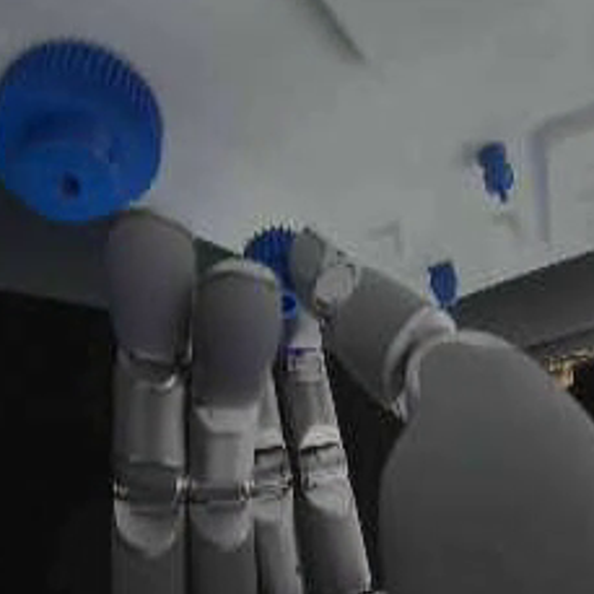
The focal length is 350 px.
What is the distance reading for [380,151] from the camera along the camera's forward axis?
0.14 m

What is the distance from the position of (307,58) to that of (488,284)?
24.0cm

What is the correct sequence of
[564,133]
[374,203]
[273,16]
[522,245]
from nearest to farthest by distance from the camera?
1. [273,16]
2. [564,133]
3. [374,203]
4. [522,245]

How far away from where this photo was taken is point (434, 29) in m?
0.09

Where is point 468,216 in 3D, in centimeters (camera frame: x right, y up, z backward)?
(9.6, 4.1, -18.5)

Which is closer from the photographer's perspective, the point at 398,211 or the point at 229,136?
the point at 229,136

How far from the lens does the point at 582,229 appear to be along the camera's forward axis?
19.0cm

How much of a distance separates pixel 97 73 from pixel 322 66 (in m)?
0.07

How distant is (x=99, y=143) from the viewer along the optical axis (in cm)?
9.8

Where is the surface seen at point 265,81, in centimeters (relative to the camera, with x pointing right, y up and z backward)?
(-1.2, 5.6, -11.0)

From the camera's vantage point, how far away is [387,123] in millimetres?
128

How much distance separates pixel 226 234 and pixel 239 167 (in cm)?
4.4

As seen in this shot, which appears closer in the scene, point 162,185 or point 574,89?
point 574,89

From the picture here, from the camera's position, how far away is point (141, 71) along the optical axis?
0.324 ft

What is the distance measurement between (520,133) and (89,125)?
0.16m

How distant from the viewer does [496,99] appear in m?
0.11

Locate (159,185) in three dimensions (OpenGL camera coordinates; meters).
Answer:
(-0.058, 0.039, -0.143)

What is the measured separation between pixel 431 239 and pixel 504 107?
0.316 feet

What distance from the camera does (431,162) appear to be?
0.15 meters

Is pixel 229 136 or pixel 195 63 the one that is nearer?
pixel 195 63

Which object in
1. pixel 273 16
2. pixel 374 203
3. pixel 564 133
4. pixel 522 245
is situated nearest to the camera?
pixel 273 16

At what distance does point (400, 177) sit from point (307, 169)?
0.142 ft

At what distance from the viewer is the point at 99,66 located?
8.8cm
